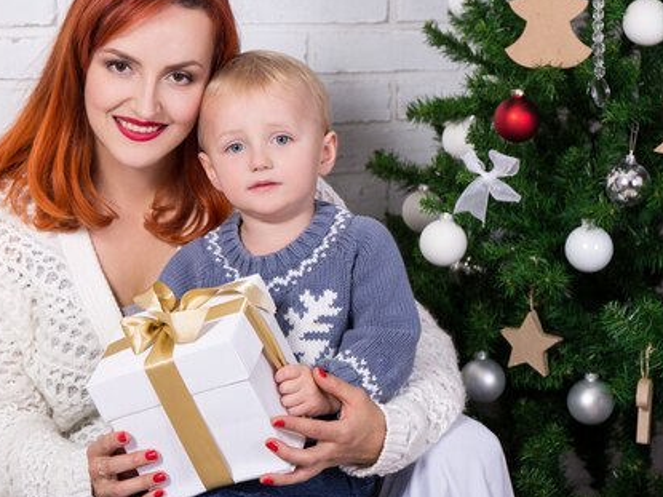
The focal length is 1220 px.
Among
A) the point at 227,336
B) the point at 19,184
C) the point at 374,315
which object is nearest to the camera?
the point at 227,336

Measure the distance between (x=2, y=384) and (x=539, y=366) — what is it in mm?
843

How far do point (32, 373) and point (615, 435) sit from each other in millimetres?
1038

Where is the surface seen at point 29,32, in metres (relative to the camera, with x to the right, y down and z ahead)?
(-0.57, -0.41, 2.29)

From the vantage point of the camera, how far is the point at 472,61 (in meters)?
2.03

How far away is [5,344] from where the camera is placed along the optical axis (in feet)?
5.82

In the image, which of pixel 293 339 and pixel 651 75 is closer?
pixel 293 339

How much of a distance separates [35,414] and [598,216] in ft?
2.87

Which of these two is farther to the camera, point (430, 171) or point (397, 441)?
point (430, 171)

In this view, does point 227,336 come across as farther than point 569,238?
No

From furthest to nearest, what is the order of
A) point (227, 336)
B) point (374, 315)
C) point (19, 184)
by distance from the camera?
point (19, 184), point (374, 315), point (227, 336)

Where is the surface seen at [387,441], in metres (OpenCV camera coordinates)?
(0.07, 0.24, 1.51)

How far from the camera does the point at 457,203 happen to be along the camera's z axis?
75.2 inches

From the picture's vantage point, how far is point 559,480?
6.91 ft

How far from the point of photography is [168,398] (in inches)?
54.2

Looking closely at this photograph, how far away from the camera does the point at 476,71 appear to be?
1.99 metres

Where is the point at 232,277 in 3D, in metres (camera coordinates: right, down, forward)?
(-0.13, 0.04, 1.61)

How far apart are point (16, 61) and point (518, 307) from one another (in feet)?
3.43

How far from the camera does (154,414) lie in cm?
140

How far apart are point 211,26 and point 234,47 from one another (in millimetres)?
58

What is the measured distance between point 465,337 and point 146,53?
75cm

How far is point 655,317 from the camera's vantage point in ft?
6.13

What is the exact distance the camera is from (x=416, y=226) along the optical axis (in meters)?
2.18
